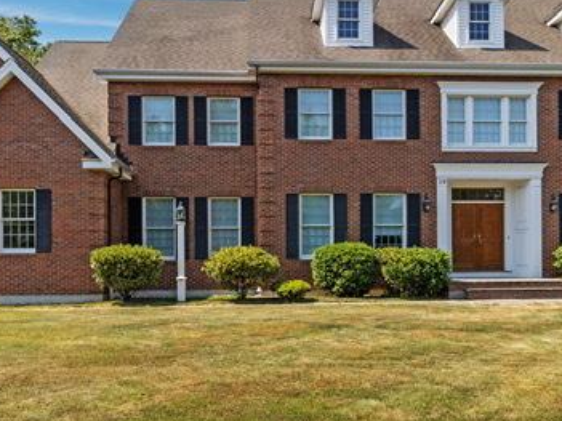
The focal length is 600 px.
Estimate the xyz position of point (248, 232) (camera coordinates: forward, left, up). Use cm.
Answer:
(1782, 95, -66)

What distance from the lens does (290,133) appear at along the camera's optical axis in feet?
57.1

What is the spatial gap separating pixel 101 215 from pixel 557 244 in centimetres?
1307

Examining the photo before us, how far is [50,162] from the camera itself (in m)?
15.6

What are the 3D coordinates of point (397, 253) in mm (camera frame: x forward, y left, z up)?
(16185, -3173, -1169)

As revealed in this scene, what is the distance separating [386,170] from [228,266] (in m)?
5.59

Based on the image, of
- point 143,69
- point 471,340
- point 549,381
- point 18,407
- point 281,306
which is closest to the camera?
point 18,407

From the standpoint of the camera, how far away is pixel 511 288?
53.7 ft

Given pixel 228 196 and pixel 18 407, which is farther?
pixel 228 196

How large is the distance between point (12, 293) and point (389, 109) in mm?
11636

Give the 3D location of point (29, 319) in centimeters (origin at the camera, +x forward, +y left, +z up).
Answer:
(1173, 492, -213)

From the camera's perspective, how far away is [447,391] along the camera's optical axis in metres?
6.87

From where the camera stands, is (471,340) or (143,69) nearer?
(471,340)

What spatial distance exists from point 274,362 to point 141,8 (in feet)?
54.8

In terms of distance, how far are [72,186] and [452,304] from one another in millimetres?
10052

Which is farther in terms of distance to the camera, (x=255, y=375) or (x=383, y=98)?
(x=383, y=98)

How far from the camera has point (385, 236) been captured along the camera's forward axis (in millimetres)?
17588

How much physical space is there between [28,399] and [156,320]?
16.9 feet

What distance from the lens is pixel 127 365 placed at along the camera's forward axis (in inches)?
311

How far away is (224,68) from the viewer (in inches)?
696

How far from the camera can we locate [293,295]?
1537cm

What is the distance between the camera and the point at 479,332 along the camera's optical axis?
414 inches

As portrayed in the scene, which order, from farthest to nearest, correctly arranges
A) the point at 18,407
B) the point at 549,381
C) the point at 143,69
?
the point at 143,69 → the point at 549,381 → the point at 18,407
